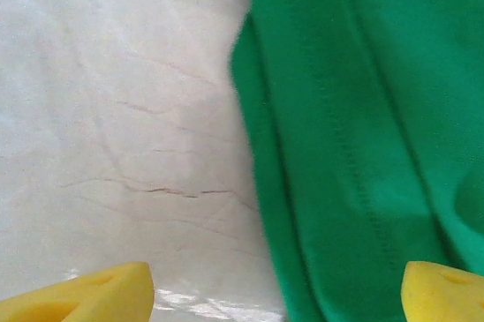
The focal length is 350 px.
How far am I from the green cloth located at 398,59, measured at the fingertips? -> Right now, the green cloth located at 398,59 is 82 mm from the gripper tips.
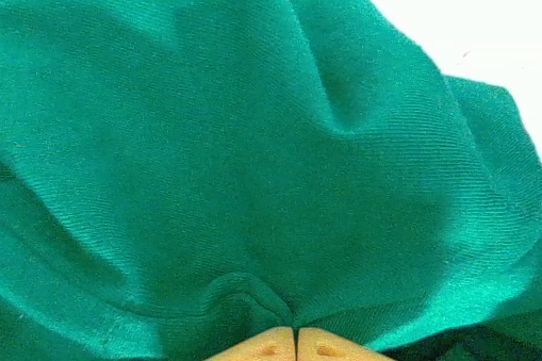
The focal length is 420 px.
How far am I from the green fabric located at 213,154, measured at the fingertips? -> Right now, the green fabric located at 213,154 is 48 mm from the gripper tips.
